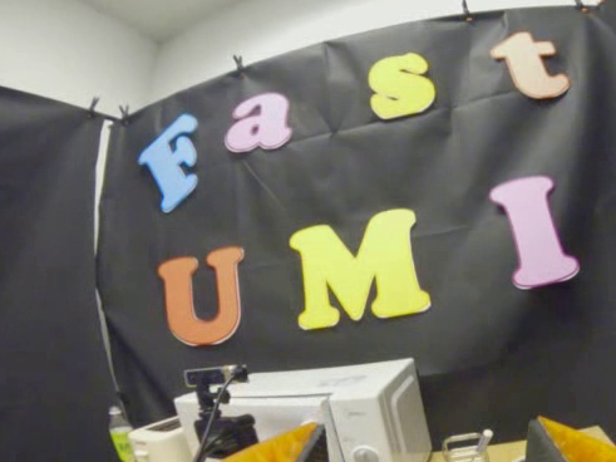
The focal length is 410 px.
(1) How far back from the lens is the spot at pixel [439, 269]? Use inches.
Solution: 35.6
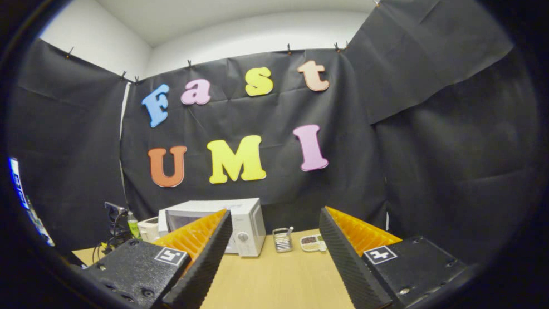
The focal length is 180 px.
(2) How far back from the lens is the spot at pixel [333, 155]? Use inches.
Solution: 40.6
